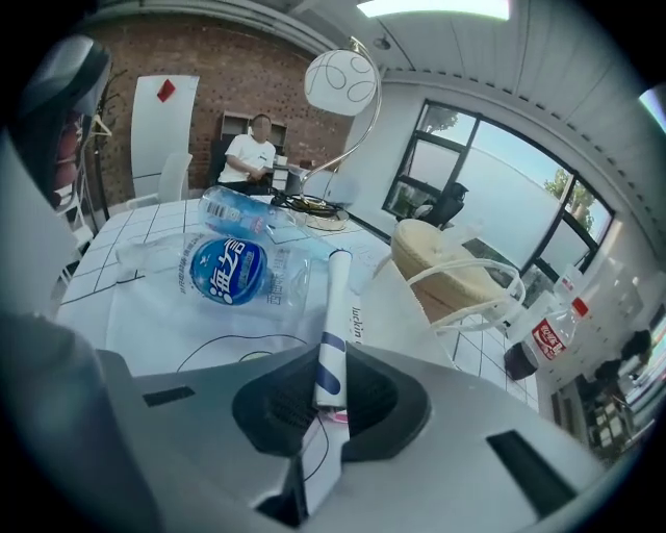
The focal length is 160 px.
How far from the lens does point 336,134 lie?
2.318 meters

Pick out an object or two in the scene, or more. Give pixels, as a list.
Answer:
- white tube (336, 302)
- brick wall (207, 83)

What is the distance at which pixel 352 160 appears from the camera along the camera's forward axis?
2.661 meters

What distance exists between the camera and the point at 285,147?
1943 mm

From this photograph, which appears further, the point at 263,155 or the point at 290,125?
the point at 290,125

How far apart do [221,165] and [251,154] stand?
0.398 metres

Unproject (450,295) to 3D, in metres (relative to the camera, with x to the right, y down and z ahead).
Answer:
(0.111, 0.027, 0.131)

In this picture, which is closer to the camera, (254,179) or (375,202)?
(254,179)

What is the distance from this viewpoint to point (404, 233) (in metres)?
0.178

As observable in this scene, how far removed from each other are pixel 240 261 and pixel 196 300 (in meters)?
0.079

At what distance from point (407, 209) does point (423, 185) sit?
1.607ft

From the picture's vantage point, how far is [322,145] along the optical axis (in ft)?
7.520

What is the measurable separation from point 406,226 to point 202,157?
7.705ft

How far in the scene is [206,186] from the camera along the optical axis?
5.037 ft

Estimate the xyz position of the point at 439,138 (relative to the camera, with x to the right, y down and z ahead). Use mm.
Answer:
(1647, -1998, 1786)

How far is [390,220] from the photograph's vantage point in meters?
2.643

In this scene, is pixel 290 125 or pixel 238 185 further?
pixel 290 125

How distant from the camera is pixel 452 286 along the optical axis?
0.125 meters
